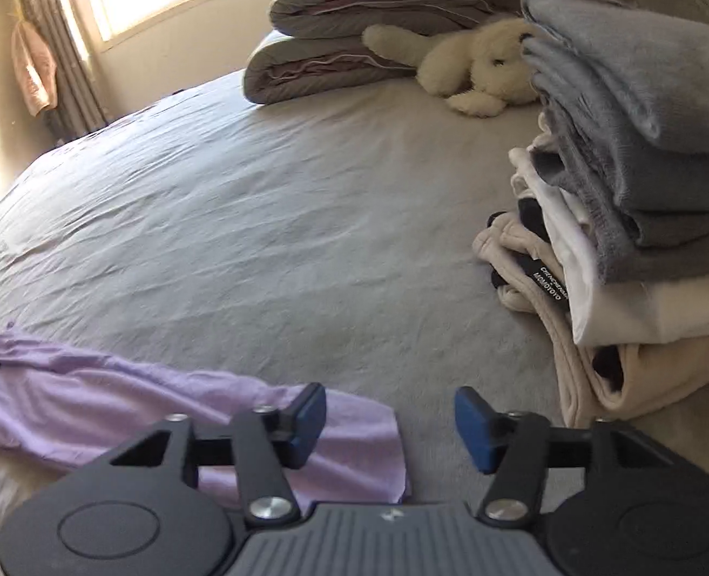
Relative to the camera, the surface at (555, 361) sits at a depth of 7.5 inches.
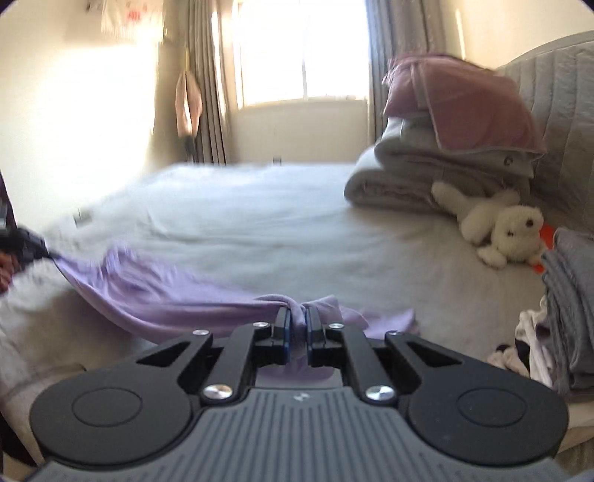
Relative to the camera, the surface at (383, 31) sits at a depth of 69.8 inches.
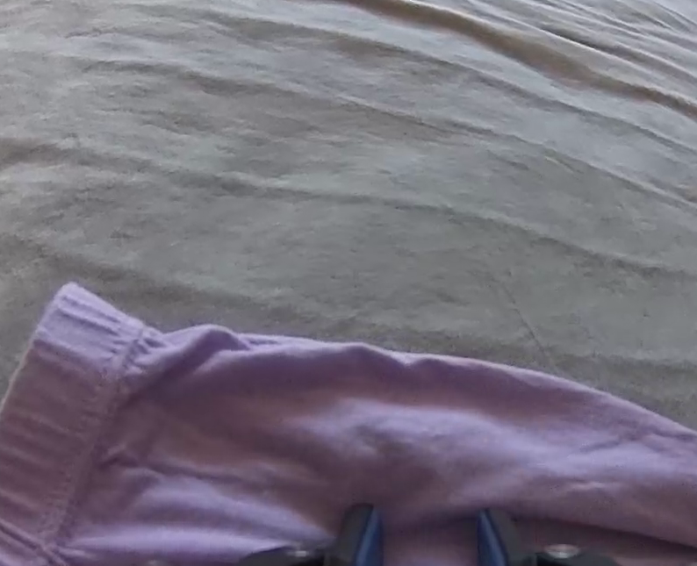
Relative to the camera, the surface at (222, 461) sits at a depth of 5.8 inches.
